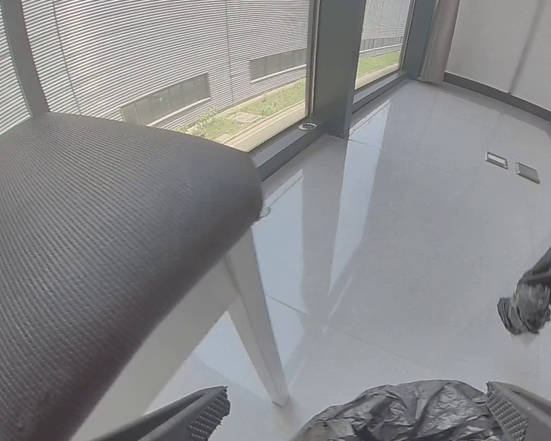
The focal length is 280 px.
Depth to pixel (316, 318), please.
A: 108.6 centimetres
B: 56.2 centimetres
B
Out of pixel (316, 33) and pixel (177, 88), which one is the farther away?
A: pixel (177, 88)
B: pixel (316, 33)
B
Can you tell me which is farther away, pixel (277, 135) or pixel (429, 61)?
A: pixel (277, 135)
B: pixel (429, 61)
B
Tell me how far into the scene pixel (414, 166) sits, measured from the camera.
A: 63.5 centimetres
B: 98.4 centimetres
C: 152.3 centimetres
B
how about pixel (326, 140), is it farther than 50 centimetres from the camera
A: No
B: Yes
B
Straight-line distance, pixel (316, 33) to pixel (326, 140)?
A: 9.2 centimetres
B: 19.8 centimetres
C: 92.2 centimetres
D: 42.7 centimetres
D
